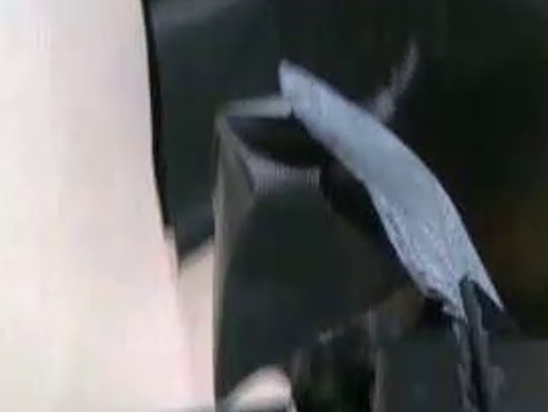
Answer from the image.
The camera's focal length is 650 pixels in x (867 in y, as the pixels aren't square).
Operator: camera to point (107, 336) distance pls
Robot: 49.6 cm
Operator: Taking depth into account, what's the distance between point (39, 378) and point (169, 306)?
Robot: 10.0 cm
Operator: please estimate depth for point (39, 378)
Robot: 49.9 cm
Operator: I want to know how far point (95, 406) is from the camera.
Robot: 51.7 cm
